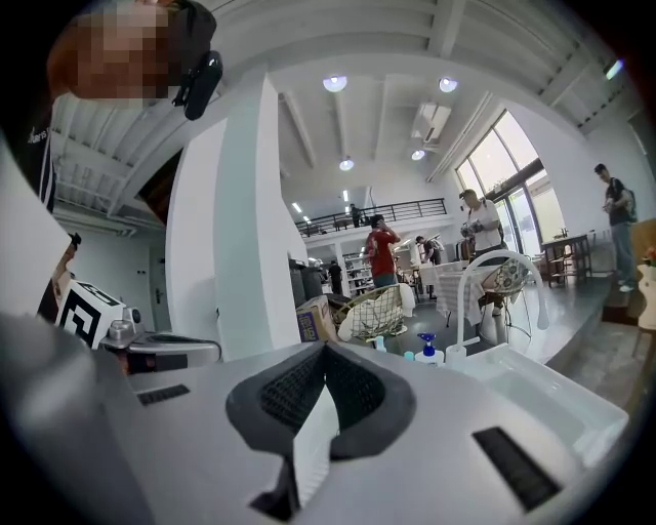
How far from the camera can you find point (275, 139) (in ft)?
2.284

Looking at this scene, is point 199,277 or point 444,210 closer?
point 199,277

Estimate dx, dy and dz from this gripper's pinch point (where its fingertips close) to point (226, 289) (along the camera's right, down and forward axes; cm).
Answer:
(-33.6, 3.3, 36.3)

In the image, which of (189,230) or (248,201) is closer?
(248,201)

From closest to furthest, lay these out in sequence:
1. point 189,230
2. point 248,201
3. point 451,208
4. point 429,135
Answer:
point 248,201, point 189,230, point 429,135, point 451,208

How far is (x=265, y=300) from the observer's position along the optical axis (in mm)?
454

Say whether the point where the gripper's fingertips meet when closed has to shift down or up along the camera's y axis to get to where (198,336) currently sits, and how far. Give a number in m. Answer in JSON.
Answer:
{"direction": "down", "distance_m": 0.496}

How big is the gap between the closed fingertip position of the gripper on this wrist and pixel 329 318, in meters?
1.184

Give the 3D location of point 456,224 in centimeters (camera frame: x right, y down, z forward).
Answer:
(477.7, -148.5, 459.4)

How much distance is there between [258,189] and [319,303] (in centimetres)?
77.5

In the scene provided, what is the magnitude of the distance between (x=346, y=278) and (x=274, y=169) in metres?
5.388

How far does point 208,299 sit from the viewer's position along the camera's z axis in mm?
1063

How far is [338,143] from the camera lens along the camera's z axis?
179.55 inches

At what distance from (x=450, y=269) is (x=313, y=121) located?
17.429 ft

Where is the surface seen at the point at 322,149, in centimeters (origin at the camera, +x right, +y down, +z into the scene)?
(-14.9, -410.9, 475.5)

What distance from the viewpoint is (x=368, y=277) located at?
18.375ft

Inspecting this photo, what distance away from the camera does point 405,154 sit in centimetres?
479.0

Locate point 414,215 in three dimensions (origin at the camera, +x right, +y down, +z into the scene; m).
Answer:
(3.362, -1.857, 5.290)

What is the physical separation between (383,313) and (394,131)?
19.018 ft

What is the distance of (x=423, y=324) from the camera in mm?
1851

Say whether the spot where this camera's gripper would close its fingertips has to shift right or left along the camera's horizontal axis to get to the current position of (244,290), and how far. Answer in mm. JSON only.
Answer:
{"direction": "left", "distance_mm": 257}

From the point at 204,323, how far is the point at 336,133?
19.343 ft

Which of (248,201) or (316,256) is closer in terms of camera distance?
(248,201)

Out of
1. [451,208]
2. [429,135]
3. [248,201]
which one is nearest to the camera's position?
[248,201]

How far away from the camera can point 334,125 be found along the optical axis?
12.769 feet

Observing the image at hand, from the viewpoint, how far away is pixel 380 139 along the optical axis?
4260 millimetres

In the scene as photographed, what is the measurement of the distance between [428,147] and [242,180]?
6.354m
